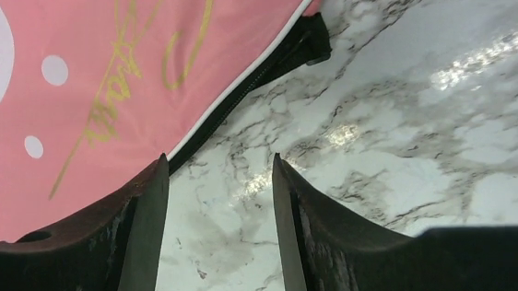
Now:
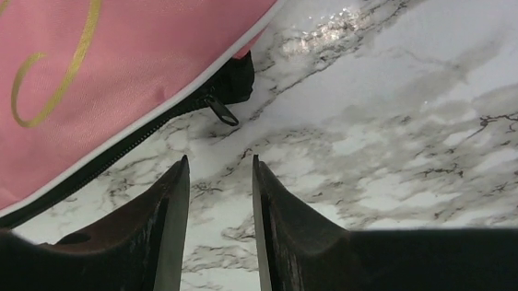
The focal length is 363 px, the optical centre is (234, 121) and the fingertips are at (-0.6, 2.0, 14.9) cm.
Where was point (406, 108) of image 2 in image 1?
[489, 47]
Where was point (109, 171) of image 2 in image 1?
[228, 136]
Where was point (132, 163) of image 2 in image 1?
[245, 128]
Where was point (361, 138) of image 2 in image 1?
[447, 85]
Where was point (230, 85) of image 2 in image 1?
[310, 45]
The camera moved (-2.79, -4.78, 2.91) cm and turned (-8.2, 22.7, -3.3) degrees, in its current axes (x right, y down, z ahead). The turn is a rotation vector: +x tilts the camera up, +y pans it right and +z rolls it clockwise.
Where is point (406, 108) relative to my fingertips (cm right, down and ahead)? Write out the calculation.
In image 1: (489, 47)
Lens distortion: small
Corrected for the turn = (489, 47) rotated by (8.2, -22.7, 3.3) degrees = (323, 17)
Disparity in y = 17 − 108 = -91 px
Pixels from centre = 17 − 121 = -104 px
Depth = (focal length × move down − pixels from centre × move ahead) ÷ disparity = (363 × (-4.78) − (-104) × 2.91) ÷ (-91) = (-1735.14 − (-302.64)) ÷ (-91) = -1432.5 ÷ (-91) = 15.7 cm
Right of the camera = (x − centre x) × depth ÷ focal length = (406 − 234) × 15.7 ÷ 363 = 7.4 cm
Down from the camera = (y − centre y) × depth ÷ focal length = (108 − 121) × 15.7 ÷ 363 = -0.6 cm
From the fingertips = (right, down, depth) − fingertips = (7.4, -0.6, 15.7) − (-0.6, 2.0, 14.9) = (8.0, -2.6, 0.8) cm
Between the fingers? no
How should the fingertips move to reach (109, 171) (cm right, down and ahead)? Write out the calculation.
In image 1: (228, 136)
Lens distortion: small
Corrected for the turn = (228, 136) rotated by (8.2, -22.7, 3.3) degrees = (75, 77)
Disparity in y = 77 − 171 = -94 px
Pixels from centre = 77 − 121 = -44 px
Depth = (focal length × move down − pixels from centre × move ahead) ÷ disparity = (363 × (-4.78) − (-44) × 2.91) ÷ (-94) = (-1735.14 − (-128.04)) ÷ (-94) = -1607.1 ÷ (-94) = 17.1 cm
Right of the camera = (x − centre x) × depth ÷ focal length = (109 − 234) × 17.1 ÷ 363 = -5.9 cm
Down from the camera = (y − centre y) × depth ÷ focal length = (171 − 121) × 17.1 ÷ 363 = 2.4 cm
From the fingertips = (right, down, depth) − fingertips = (-5.9, 2.4, 17.1) − (-0.6, 2.0, 14.9) = (-5.3, 0.4, 2.2) cm
Between the fingers? no
